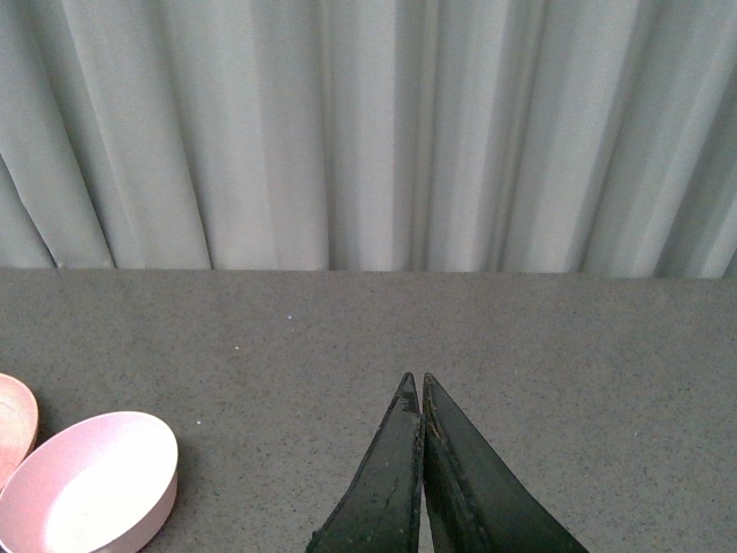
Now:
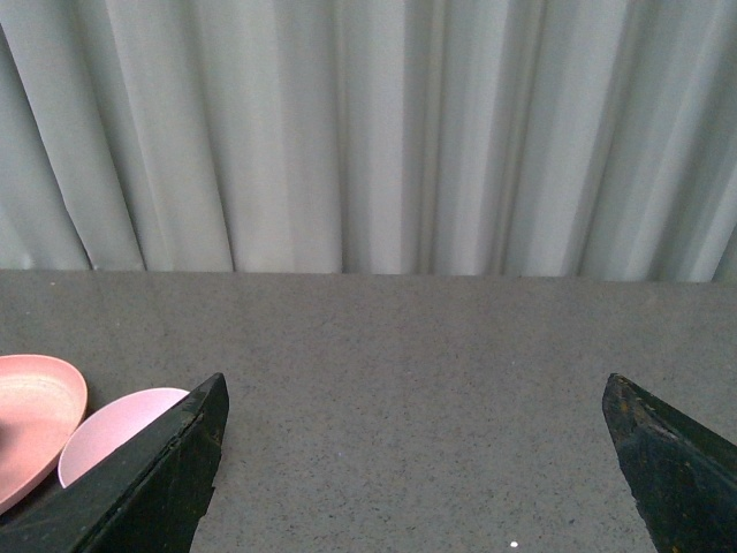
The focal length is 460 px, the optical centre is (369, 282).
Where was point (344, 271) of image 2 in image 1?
[331, 268]
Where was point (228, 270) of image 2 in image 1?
[205, 267]
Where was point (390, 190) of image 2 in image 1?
[381, 181]
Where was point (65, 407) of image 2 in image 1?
[13, 430]
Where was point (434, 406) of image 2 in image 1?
hidden
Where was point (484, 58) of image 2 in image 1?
[484, 33]
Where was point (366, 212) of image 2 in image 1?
[355, 205]
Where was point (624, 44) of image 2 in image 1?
[640, 18]
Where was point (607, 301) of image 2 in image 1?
[614, 300]
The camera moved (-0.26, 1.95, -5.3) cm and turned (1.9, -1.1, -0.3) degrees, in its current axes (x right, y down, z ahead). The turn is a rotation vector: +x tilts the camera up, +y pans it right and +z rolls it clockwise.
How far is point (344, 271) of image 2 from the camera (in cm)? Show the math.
In image 1: (331, 268)
Lens distortion: small
Corrected for the turn = (331, 268) rotated by (-1.9, 1.1, 0.3) degrees = (340, 283)
Shift in y = 283 - 271 = 12 px
Pixels from centre = 283 - 282 = 1 px
Depth = (focal length · move down - pixels from centre · move ahead) / shift = (460 · 1.95 - 1 · (-5.3)) / 12 = (897 - (-5.3)) / 12 = 902.3 / 12 = 75.2 cm
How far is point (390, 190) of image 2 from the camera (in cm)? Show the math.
In image 1: (381, 181)
Lens distortion: small
Corrected for the turn = (381, 181) rotated by (-1.9, 1.1, 0.3) degrees = (390, 197)
Shift in y = 197 - 190 = 7 px, too small to triangulate
Depth ≈ 65.9 cm
